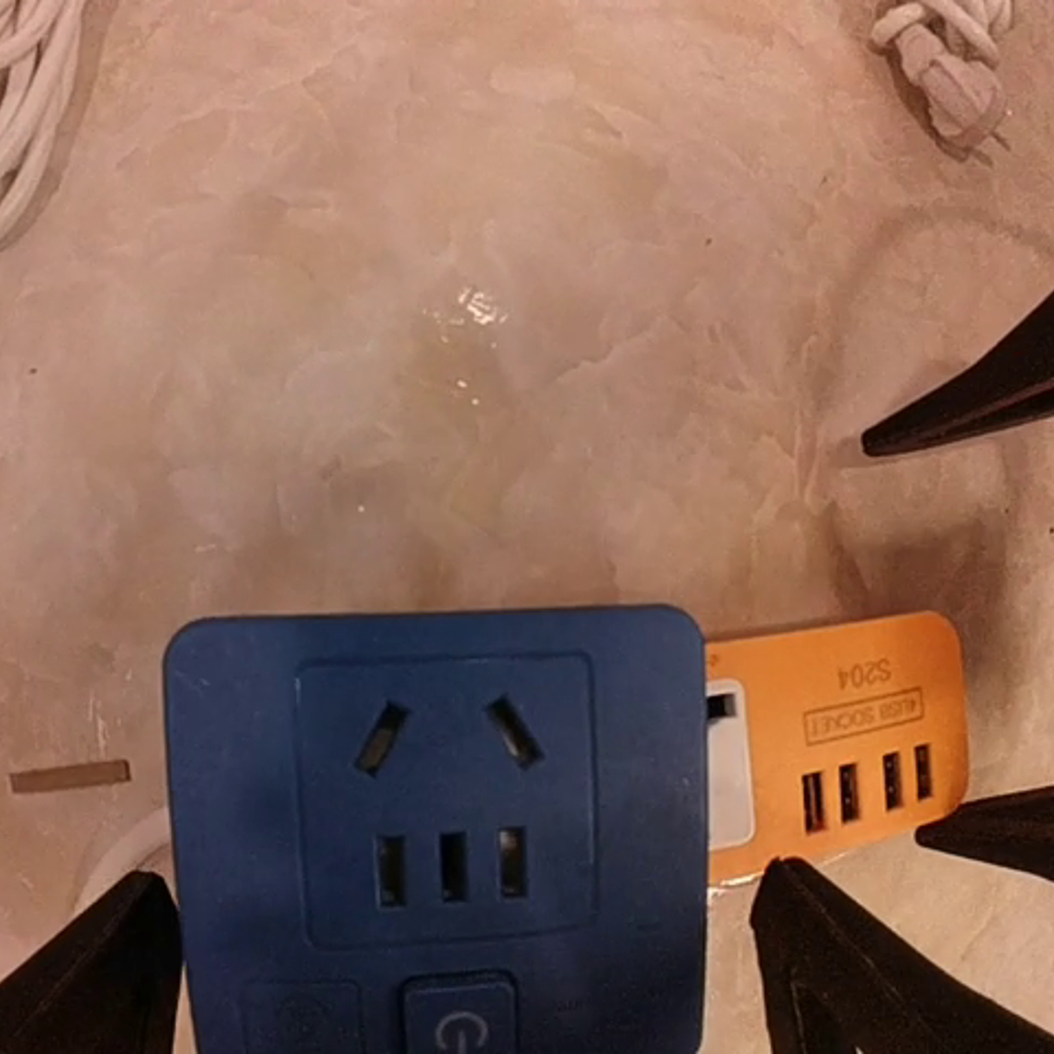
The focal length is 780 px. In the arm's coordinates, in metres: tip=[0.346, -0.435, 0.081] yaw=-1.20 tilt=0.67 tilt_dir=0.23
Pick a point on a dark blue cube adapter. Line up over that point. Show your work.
Dark blue cube adapter: pixel (440, 813)
Going straight down, the gripper lands at: (464, 912)
Gap right in the image ≈ -0.005 m
Gap up in the image ≈ 0.018 m
Image right, in the arm's axes = (cos(yaw), sin(yaw)) = (cos(-1.20), sin(-1.20)) = (0.362, -0.932)
Image up, in the arm's axes = (-sin(yaw), cos(yaw)) = (0.932, 0.362)
Move = gap right × image right + gap up × image up = -0.005 × (0.362, -0.932) + 0.018 × (0.932, 0.362) = (0.015, 0.011) m
Goal = tip + move = (0.346, -0.435) + (0.015, 0.011) = (0.361, -0.424) m
Length of the move = √(0.015² + 0.011²) = 0.019 m
Already lined up (within 0.02 m)? 0.019 < 0.02, so yes
